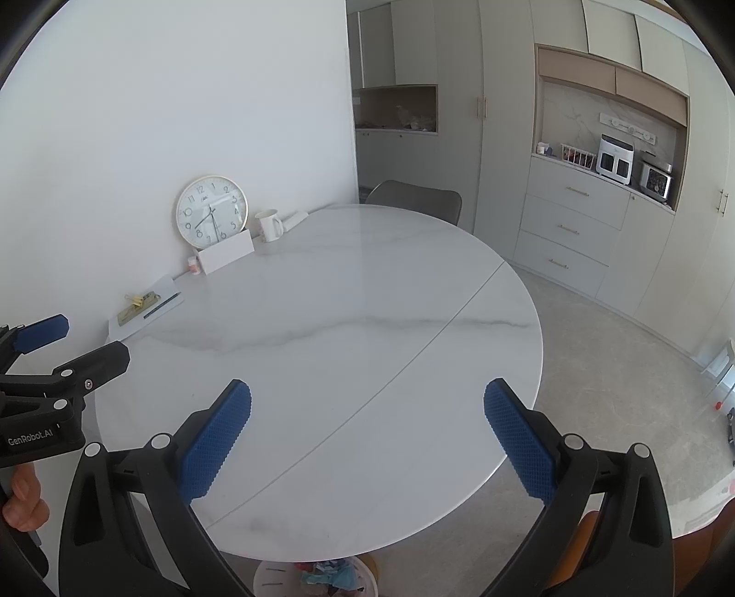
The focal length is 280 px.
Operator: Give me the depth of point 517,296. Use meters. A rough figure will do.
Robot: About 0.54 meters.
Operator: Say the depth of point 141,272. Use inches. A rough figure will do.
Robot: 29 inches or so.
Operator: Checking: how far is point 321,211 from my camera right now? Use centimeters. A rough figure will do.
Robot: Around 122 centimeters.
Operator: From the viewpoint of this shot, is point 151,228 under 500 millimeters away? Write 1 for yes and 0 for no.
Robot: 0
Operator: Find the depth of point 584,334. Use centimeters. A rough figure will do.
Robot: Looks like 138 centimeters.
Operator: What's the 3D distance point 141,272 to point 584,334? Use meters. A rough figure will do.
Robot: About 2.23 meters.
